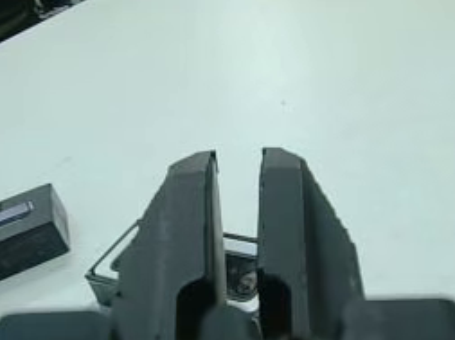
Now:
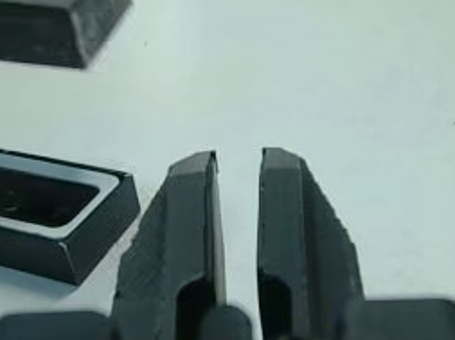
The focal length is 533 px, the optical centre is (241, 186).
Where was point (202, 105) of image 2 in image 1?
[347, 165]
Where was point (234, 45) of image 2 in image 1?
[368, 98]
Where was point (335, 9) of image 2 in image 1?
out of view
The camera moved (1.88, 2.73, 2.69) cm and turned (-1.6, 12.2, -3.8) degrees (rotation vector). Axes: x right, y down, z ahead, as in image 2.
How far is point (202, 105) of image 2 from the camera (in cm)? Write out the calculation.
Same point in image 1: (347, 165)
Lens distortion: small
Corrected for the turn = (347, 165) rotated by (1.6, -12.2, 3.8) degrees = (234, 154)
Parallax in y = 154 - 105 = 49 px
Pixels from centre = 154 - 186 = -32 px
Depth = (focal length * move down - pixels from centre * move ahead) / parallax = (533 * 2.73 - (-32) * 2.69) / 49 = (1455.09 - (-86.08)) / 49 = 1541.17 / 49 = 31.5 cm
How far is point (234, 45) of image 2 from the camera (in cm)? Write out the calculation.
Same point in image 1: (368, 98)
Lens distortion: small
Corrected for the turn = (368, 98) rotated by (1.6, -12.2, 3.8) degrees = (258, 90)
Parallax in y = 90 - 45 = 45 px
Pixels from centre = 90 - 186 = -96 px
Depth = (focal length * move down - pixels from centre * move ahead) / parallax = (533 * 2.73 - (-96) * 2.69) / 45 = (1455.09 - (-258.24)) / 45 = 1713.33 / 45 = 38.1 cm
